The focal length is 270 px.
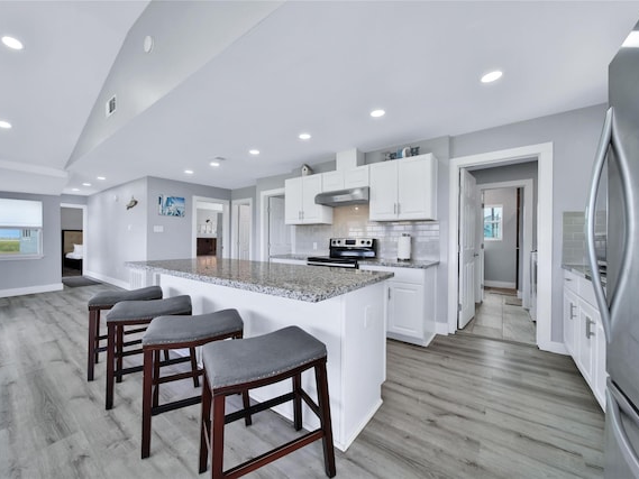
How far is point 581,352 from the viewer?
2028mm

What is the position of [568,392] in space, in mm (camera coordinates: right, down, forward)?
(1785, 1095, 1966)

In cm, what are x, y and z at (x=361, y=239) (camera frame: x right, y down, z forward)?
(57, 0, 370)

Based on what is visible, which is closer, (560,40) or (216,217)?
(560,40)

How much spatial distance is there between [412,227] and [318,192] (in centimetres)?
136

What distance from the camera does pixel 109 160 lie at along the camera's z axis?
12.8ft

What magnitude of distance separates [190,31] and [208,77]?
33 centimetres

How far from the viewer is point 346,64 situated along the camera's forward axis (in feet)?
5.90

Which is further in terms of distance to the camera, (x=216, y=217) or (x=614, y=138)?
(x=216, y=217)

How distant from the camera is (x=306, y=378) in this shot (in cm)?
154

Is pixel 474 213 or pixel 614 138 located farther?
pixel 474 213

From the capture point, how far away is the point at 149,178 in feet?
16.0

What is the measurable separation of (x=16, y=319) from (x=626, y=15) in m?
6.51

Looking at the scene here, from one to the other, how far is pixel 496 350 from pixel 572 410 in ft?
3.04

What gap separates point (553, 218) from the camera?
8.70 ft

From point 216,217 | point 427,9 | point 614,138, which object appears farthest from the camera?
point 216,217

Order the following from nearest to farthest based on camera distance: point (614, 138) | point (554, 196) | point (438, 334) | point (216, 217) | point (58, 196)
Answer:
point (614, 138)
point (554, 196)
point (438, 334)
point (58, 196)
point (216, 217)

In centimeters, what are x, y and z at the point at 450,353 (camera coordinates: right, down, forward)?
(125, 110, 260)

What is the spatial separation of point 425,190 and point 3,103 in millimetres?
4461

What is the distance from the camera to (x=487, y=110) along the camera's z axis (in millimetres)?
2513

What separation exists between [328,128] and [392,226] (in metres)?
1.49

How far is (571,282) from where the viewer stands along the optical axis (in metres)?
2.30

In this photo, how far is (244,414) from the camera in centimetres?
117
